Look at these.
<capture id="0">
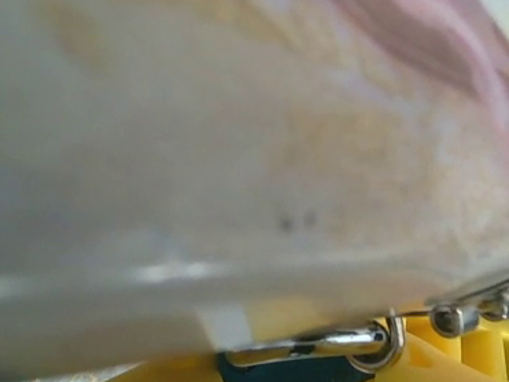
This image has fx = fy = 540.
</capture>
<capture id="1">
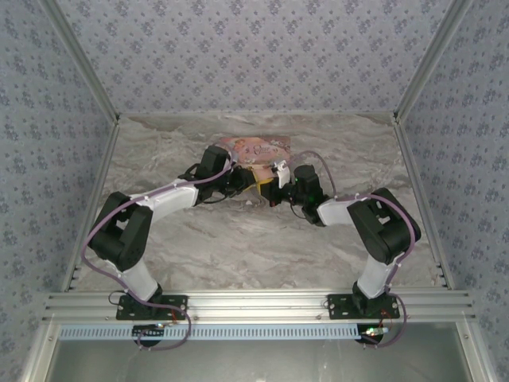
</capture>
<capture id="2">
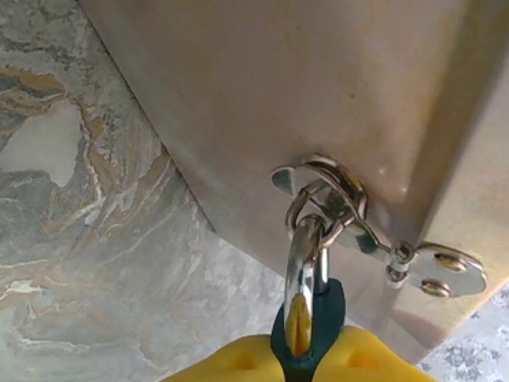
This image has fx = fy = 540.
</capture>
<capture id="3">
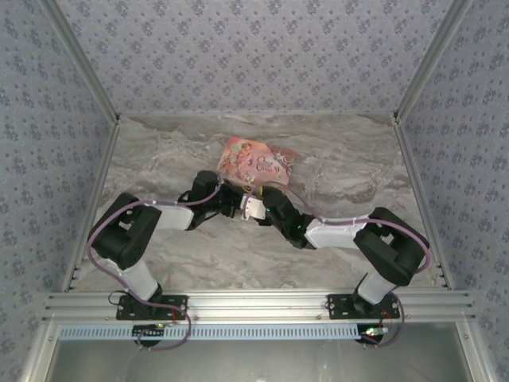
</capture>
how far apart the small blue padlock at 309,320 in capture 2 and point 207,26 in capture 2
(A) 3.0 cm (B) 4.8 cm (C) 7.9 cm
(B)
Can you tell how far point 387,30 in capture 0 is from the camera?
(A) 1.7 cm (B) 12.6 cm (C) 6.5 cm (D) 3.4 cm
(C)
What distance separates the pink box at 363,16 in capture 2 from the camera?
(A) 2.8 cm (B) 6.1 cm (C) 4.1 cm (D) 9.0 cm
(B)
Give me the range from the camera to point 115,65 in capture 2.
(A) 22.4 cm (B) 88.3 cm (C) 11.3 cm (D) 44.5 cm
(C)
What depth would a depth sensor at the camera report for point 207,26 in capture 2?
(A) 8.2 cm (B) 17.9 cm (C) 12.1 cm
(A)
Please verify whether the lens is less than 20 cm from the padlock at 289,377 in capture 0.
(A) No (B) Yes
(B)
